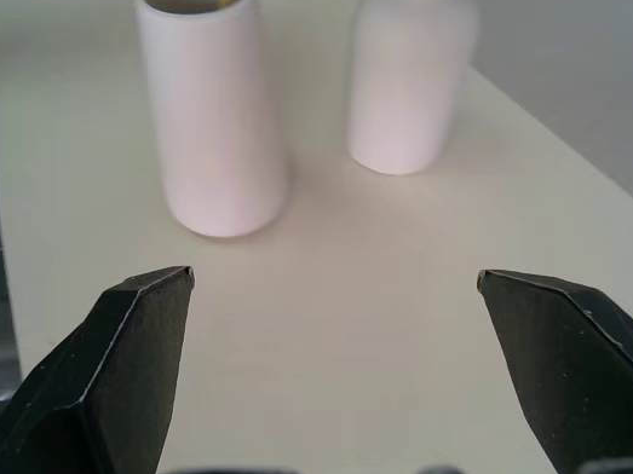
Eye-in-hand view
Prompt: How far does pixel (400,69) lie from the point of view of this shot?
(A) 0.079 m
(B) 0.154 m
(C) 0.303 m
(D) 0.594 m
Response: C

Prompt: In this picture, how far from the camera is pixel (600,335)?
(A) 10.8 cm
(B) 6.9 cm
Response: B

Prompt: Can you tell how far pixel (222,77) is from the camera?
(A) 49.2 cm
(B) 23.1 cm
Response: B

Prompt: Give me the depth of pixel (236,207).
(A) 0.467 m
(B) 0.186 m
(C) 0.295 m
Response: C

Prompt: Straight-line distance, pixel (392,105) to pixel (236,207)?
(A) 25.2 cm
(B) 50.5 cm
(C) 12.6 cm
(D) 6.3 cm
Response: C

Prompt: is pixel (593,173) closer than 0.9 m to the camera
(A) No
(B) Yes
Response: B

